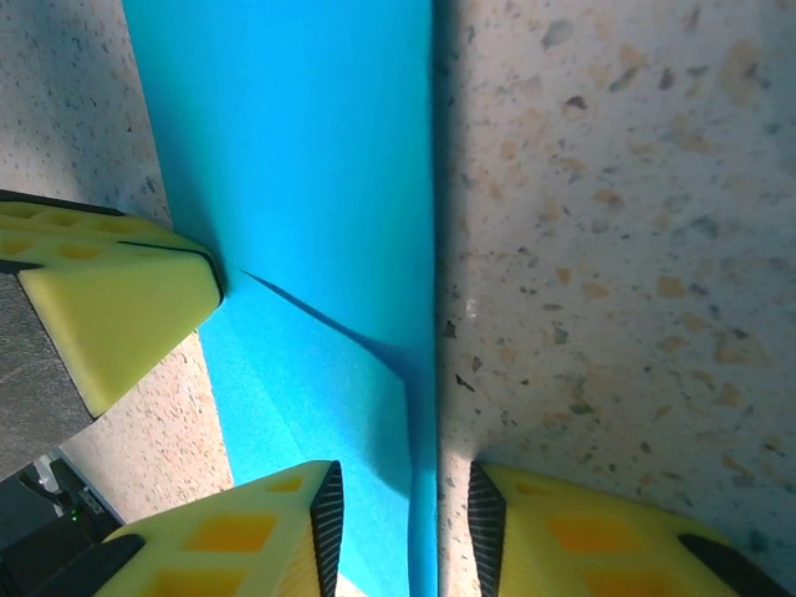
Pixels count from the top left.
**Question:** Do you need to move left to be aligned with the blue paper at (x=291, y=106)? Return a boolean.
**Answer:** True

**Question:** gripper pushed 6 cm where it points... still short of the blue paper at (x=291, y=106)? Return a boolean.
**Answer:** False

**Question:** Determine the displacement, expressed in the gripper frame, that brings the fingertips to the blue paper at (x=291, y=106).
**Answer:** 2.1 cm to the left / 6.5 cm up / 2.8 cm forward

